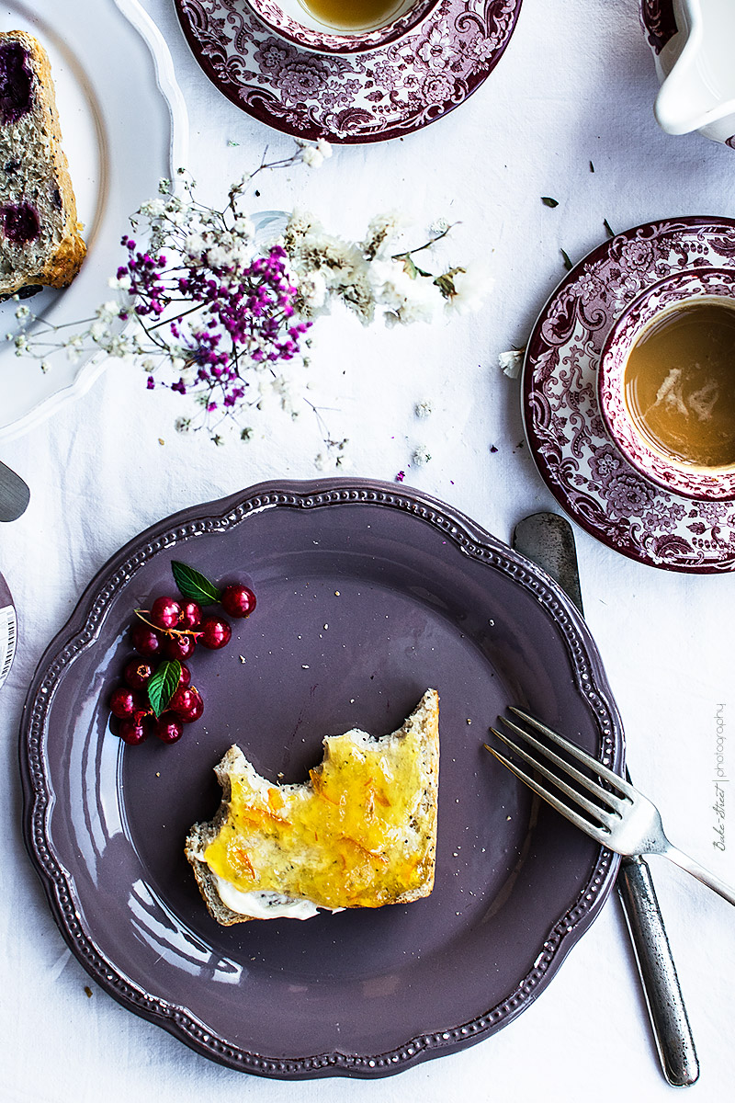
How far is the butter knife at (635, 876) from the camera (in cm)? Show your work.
Opposite edges: (534, 512), (672, 1086)
Actual span parallel to the image plane ≈ 22.3 cm
Span in pixels = √((672 - 534)² + (1086 - 512)²) = 590 px
Focal length ≈ 2000 px
Depth = focal length · actual span / span in pixels = 2000 · 22.3 / 590 = 75.6 cm
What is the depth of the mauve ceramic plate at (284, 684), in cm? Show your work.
Opposite edges: (18, 763), (625, 763)
Actual span parallel to the image plane ≈ 22.6 cm
Span in pixels = 625 - 18 = 607 px
Depth = focal length · actual span / span in pixels = 2000 · 22.6 / 607 = 74.5 cm
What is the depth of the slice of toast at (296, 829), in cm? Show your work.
Opposite edges: (185, 842), (436, 842)
Actual span parallel to the image plane ≈ 9.1 cm
Span in pixels = 436 - 185 = 251 px
Depth = focal length · actual span / span in pixels = 2000 · 9.1 / 251 = 72.5 cm
